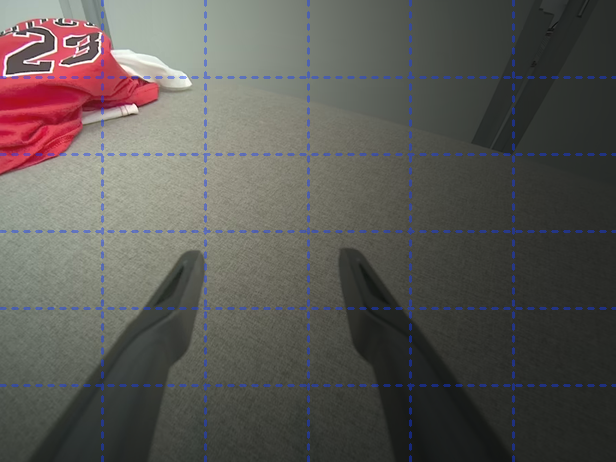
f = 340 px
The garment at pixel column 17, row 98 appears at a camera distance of 27.6 cm.
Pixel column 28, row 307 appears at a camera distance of 18.8 cm.
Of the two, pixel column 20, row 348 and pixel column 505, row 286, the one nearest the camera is pixel column 20, row 348.
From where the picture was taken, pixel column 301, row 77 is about 74.2 cm away.
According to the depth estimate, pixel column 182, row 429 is 15.6 cm from the camera.
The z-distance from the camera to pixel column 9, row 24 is 62.4 cm.
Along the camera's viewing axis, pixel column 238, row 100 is 42.5 cm out.
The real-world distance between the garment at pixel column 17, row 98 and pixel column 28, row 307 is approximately 21.6 cm.
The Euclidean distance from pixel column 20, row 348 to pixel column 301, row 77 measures 71.3 cm.
